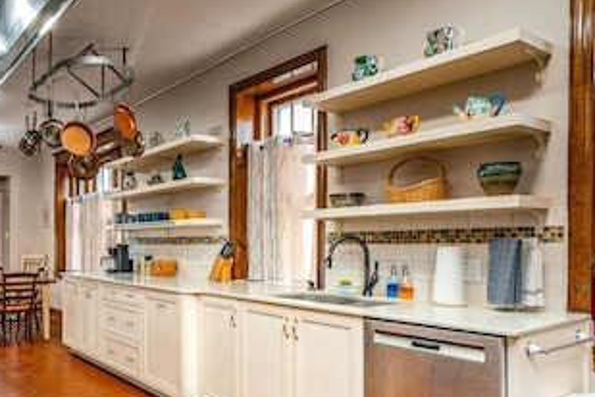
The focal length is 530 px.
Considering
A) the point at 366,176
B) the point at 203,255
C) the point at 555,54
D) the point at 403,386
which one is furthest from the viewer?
the point at 203,255

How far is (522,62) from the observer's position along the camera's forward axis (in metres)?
2.84

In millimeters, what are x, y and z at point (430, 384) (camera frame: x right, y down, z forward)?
(498, 741, 2219)

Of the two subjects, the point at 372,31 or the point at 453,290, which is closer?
the point at 453,290

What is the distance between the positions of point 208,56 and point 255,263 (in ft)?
5.50

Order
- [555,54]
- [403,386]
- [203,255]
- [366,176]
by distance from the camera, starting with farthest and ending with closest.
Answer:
[203,255] → [366,176] → [555,54] → [403,386]

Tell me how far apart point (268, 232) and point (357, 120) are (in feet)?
3.41

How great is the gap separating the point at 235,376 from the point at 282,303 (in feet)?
2.05

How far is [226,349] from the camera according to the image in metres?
3.20

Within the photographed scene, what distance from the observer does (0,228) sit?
321 inches

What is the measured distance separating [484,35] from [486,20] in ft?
0.26

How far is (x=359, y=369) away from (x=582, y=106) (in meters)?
1.45

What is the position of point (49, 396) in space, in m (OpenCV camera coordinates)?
(-1.82, 1.45, 3.53)

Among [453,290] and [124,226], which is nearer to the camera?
[453,290]

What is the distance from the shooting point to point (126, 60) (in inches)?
164

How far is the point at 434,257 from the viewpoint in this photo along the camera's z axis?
121 inches

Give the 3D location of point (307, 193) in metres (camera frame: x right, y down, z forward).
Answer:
(0.03, -0.02, 3.86)

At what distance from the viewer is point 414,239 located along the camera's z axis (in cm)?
315

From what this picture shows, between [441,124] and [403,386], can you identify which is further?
[441,124]

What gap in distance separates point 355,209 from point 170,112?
2.59 m

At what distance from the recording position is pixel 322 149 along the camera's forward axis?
3.63 m

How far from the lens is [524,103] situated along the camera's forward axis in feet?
9.29

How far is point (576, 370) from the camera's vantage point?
242cm
